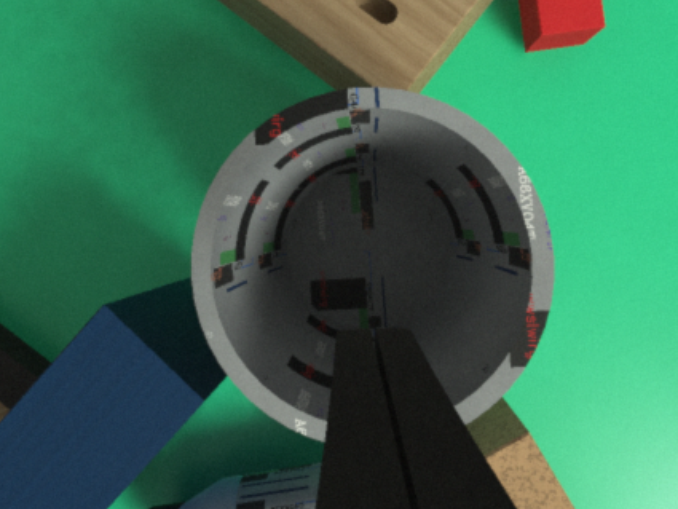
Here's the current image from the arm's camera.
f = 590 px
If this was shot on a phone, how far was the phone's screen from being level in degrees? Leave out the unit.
4
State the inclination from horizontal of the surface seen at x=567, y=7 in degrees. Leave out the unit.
0
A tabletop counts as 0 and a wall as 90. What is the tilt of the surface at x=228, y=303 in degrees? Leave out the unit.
90
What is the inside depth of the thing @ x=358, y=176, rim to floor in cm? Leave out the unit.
10.7
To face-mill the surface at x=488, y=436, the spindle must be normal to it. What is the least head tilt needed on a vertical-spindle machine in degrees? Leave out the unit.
90
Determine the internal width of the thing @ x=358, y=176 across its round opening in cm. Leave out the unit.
7.8
